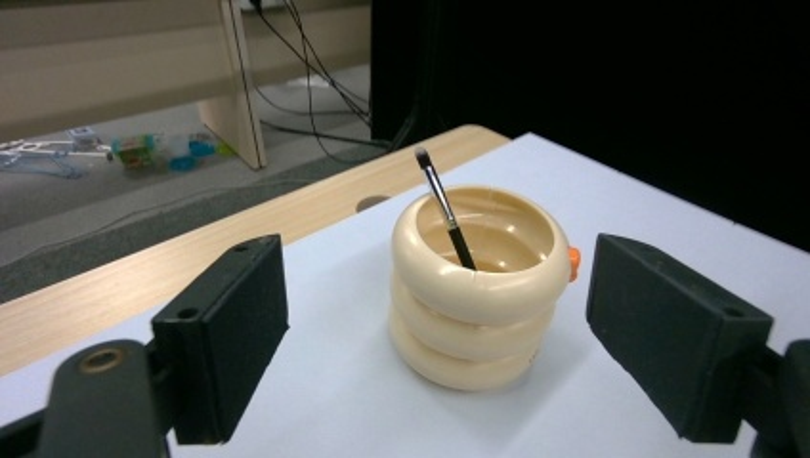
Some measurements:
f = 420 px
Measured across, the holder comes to 9.5 cm.
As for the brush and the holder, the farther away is the brush.
